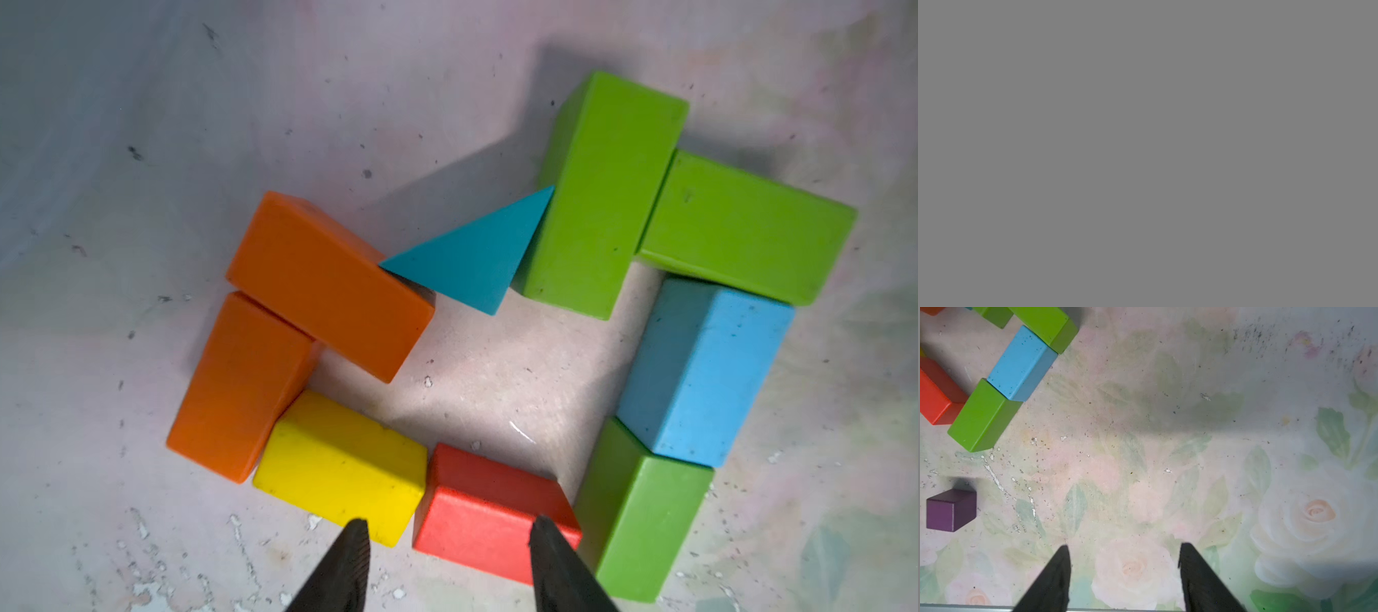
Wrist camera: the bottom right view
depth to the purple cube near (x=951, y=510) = 20 centimeters.
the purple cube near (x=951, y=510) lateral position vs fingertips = 17 centimeters left.
